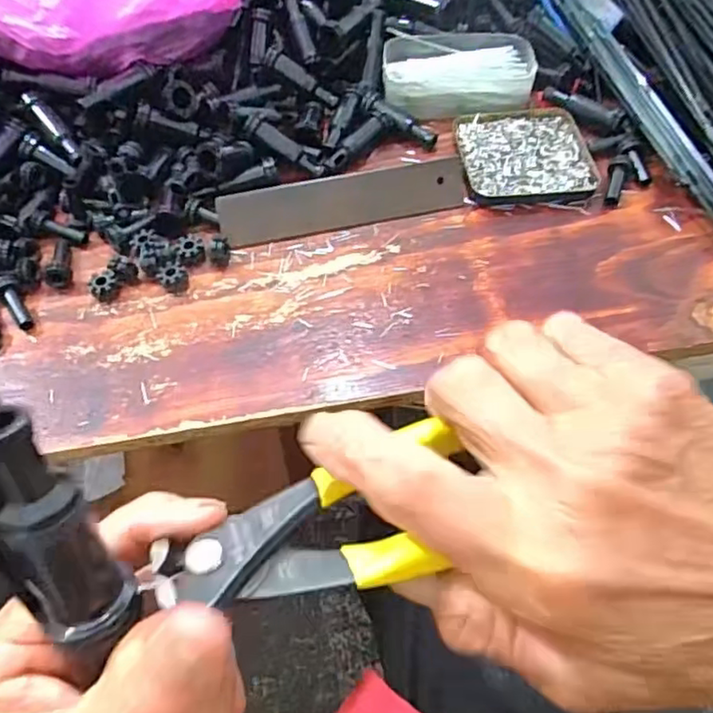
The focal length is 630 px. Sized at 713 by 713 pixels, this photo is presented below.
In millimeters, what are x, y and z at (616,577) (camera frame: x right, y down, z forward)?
(61, 52, 148)

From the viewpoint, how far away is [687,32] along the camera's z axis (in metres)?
0.499

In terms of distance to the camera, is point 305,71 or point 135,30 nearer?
point 135,30

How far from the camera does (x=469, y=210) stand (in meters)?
0.461

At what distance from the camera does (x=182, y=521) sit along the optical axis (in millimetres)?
182

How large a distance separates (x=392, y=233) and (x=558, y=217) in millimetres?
122

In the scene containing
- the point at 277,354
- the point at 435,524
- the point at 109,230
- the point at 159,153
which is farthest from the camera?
the point at 159,153

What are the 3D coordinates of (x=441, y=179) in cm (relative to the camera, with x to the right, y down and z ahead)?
(6.2, -13.0, 46.0)

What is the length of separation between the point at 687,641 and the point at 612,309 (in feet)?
0.953

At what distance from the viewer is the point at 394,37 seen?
0.515 meters

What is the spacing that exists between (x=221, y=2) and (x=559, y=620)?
0.479 metres

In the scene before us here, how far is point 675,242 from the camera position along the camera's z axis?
0.443m

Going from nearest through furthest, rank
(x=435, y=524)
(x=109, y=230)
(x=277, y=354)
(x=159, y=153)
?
(x=435, y=524) → (x=277, y=354) → (x=109, y=230) → (x=159, y=153)

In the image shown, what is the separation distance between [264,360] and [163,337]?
0.068 meters

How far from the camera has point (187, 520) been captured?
0.598 feet

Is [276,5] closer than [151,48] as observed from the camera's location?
No

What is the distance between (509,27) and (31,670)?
556mm

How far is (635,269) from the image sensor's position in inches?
17.01

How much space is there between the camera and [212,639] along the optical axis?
0.492ft

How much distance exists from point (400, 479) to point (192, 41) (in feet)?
1.470

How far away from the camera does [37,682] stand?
0.578 ft

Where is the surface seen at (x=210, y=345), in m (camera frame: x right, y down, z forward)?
(-0.094, -0.007, 0.403)

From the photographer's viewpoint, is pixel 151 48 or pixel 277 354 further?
pixel 151 48
